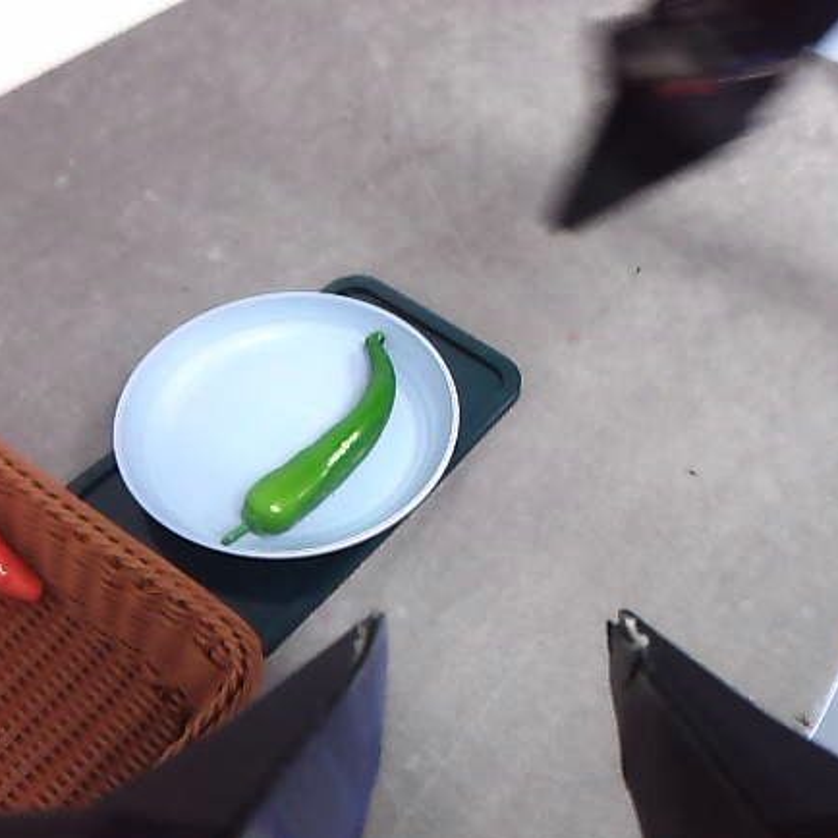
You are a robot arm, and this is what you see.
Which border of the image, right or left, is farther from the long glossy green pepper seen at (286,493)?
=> right
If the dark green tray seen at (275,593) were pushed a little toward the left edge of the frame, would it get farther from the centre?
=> yes
